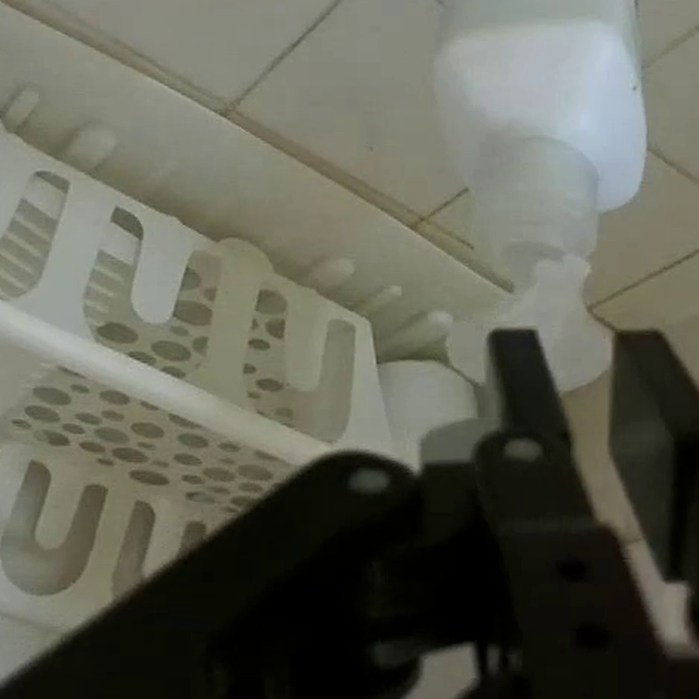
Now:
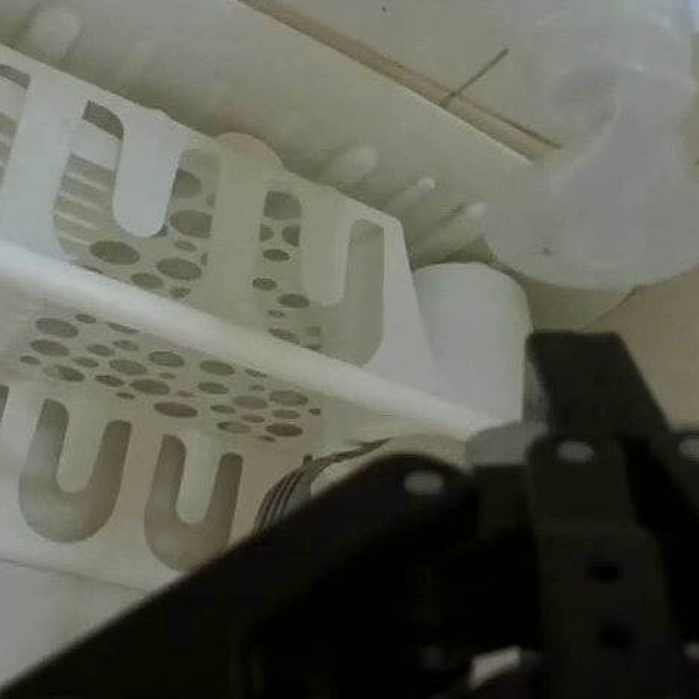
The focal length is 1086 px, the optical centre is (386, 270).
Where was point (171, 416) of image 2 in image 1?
[144, 484]
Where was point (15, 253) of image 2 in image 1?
[54, 332]
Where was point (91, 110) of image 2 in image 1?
[117, 214]
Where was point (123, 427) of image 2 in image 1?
[100, 491]
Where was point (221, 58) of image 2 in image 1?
[230, 177]
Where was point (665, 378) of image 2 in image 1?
[590, 472]
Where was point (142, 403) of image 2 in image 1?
[120, 470]
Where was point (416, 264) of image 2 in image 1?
[381, 359]
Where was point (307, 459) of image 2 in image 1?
hidden
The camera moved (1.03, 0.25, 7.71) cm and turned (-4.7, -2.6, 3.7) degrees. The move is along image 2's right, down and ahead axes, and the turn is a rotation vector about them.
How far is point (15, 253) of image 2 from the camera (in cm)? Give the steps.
In image 1: (54, 332)
Lens distortion: small
Without the rotation = (54, 332) rotated by (4.7, 2.6, -3.7) degrees = (110, 262)
Shift in x = 110 - 15 = 95 px
Pixels from centre = 110 - 386 = -276 px
Depth = (focal length × move right - pixels from centre × move ahead) / shift = (1086 × 1.03 - (-276) × 7.71) / 95 = (1118.58 - (-2127.96)) / 95 = 3246.54 / 95 = 34.2 cm
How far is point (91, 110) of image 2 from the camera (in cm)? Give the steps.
In image 1: (117, 214)
Lens distortion: small
Without the rotation = (117, 214) rotated by (4.7, 2.6, -3.7) degrees = (161, 141)
Shift in x = 161 - 91 = 70 px
Pixels from centre = 161 - 386 = -225 px
Depth = (focal length × move right - pixels from centre × move ahead) / shift = (1086 × 1.03 - (-225) × 7.71) / 70 = (1118.58 - (-1734.75)) / 70 = 2853.33 / 70 = 40.8 cm
